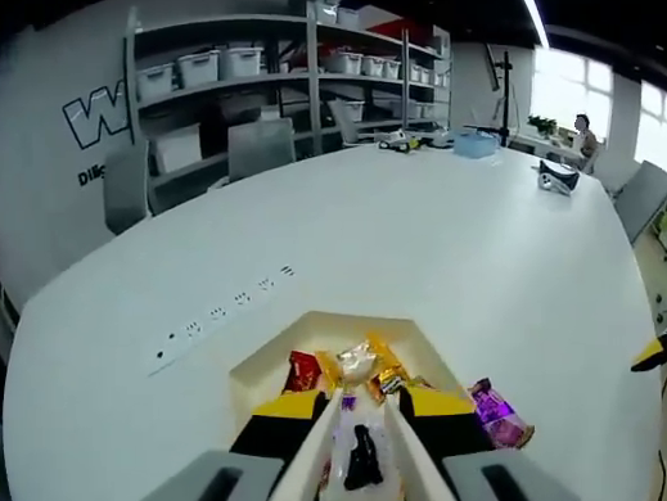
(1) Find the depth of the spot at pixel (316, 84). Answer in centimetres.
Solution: Approximately 207.5 centimetres.
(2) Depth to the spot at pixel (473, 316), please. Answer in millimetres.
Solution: Approximately 301 millimetres.
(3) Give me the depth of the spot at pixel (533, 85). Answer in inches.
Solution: Approximately 128.8 inches.
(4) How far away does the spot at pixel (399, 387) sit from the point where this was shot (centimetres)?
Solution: Approximately 21.7 centimetres.
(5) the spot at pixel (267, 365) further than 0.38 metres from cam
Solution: No.
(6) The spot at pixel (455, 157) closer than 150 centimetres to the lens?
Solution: Yes.
